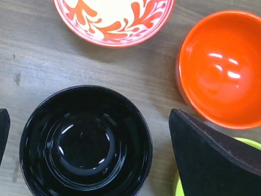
Sideways distance, fingertips to the dark-lined glossy bowl at (86,154)? In mm, please. No need to be exact. To be in line with the dark-lined glossy bowl at (86,154), the fingertips should slide 8 mm to the left.
What depth would a depth sensor at the camera report for the dark-lined glossy bowl at (86,154)? In mm, please. No need to be exact. The range from the camera to the dark-lined glossy bowl at (86,154) is 282 mm.
